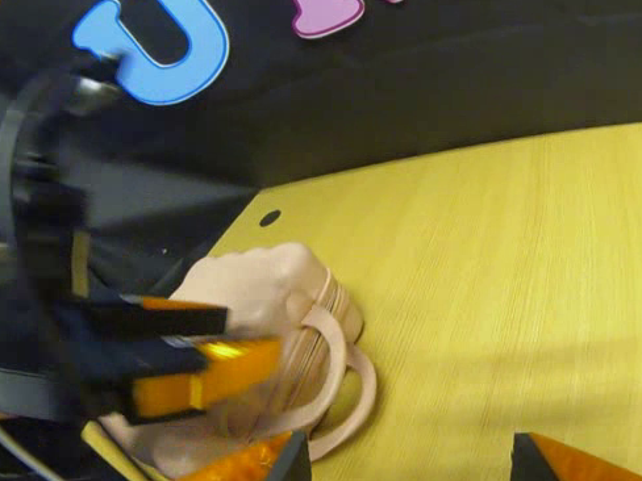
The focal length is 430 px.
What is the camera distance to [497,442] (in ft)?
1.020

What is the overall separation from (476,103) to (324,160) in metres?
0.358

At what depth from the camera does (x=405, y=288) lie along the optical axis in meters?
0.542

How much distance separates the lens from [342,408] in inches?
17.20

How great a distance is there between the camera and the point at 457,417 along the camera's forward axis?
35.6cm

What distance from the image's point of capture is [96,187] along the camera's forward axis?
3.261 feet

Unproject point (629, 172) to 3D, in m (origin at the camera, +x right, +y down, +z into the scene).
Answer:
(0.423, -0.115, 0.466)

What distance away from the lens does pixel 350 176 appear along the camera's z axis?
0.891 metres

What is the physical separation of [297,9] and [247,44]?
0.121 meters

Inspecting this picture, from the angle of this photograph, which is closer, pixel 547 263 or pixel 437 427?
pixel 437 427

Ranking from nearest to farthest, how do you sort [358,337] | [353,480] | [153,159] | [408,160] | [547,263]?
1. [353,480]
2. [547,263]
3. [358,337]
4. [408,160]
5. [153,159]

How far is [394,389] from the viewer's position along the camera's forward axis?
1.391 feet

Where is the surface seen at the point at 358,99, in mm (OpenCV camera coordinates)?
(58, -280, 697)

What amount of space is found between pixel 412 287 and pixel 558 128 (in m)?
0.403

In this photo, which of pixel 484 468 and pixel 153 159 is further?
pixel 153 159

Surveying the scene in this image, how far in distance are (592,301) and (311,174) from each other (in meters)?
0.687

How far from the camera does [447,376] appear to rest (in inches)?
15.74

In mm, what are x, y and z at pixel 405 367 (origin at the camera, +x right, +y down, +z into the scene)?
(91, 160, 440)

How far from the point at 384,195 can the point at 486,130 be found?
22.6cm

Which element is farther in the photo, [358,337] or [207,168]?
[207,168]

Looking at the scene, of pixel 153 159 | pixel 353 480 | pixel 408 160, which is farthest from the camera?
pixel 153 159

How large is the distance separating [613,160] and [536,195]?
142mm

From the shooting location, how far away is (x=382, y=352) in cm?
47.7
